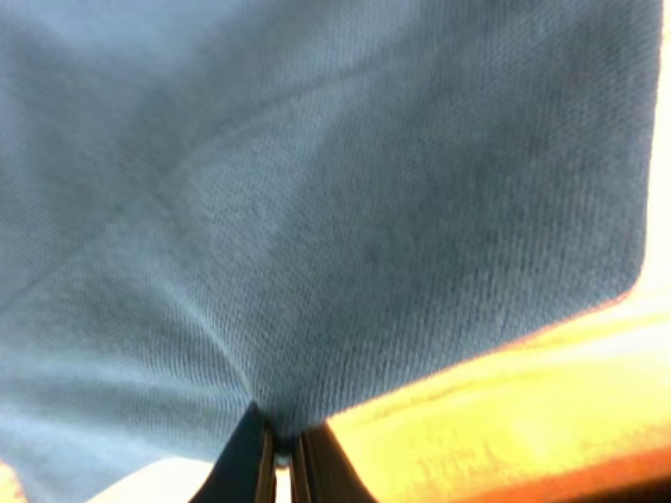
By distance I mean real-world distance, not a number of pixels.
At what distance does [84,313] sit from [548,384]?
0.17 metres

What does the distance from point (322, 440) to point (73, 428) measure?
0.491 feet

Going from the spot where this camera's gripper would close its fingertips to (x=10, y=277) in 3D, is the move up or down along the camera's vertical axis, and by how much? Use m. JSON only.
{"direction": "up", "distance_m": 0.024}

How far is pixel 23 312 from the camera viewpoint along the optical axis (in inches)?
6.59

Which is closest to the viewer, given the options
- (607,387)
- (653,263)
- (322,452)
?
(322,452)

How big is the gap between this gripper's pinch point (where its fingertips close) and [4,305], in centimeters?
14.3

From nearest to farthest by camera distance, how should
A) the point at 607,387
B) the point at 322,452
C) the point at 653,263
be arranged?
the point at 322,452 < the point at 653,263 < the point at 607,387

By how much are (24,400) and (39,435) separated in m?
0.02

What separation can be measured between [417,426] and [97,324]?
0.13 meters

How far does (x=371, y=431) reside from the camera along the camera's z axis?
7.36 inches

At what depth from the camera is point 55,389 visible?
0.556ft

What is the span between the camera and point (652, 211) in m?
0.15

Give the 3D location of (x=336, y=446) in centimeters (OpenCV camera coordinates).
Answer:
(0.0, 3.0, 7.0)

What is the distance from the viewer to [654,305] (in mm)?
161

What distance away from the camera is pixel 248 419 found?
7.8 cm

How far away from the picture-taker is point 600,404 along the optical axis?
7.17 inches

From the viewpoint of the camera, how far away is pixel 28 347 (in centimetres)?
17.0

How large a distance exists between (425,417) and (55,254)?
0.15 m

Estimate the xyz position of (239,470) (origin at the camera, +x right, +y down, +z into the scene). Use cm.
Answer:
(-1.3, 3.0, 6.1)

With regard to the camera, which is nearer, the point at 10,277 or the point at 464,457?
the point at 10,277

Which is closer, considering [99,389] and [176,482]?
[99,389]

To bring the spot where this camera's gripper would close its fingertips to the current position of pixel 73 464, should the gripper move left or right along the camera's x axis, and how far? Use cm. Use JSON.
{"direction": "left", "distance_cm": 10.5}

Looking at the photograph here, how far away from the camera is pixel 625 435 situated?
0.623 feet

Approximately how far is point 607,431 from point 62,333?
8.53 inches

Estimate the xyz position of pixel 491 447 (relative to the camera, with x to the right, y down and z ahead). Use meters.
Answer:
(0.063, 0.080, 0.192)

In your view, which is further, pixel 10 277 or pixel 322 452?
pixel 10 277

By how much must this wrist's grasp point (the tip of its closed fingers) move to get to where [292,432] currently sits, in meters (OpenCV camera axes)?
(0.002, -0.003, -0.016)
